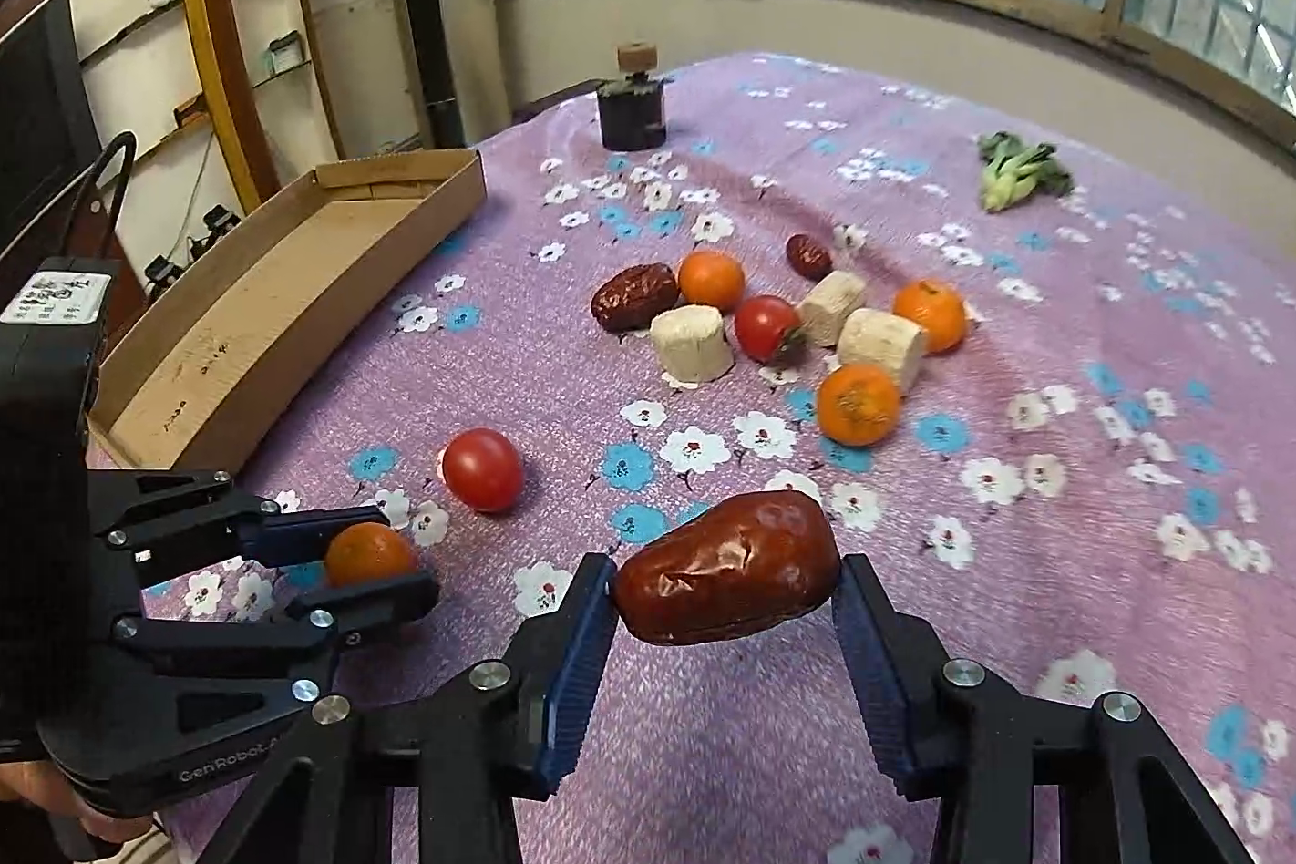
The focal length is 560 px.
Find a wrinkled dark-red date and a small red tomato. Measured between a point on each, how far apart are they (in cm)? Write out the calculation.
Wrinkled dark-red date: pixel (755, 561), depth ≈ 10.1 cm
Small red tomato: pixel (481, 463), depth ≈ 18.6 cm
Gap in the image plane ≈ 9.2 cm
Depth gap = 18.6 − 10.1 = 8.5 cm
Distance = √(gap in the image plane² + depth gap²) = √(9.2² + 8.5²) = 12.5 cm
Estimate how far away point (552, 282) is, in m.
0.299
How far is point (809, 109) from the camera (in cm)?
51.2
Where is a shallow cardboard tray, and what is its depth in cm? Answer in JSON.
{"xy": [354, 208], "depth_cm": 36.7}
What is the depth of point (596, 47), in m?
1.520
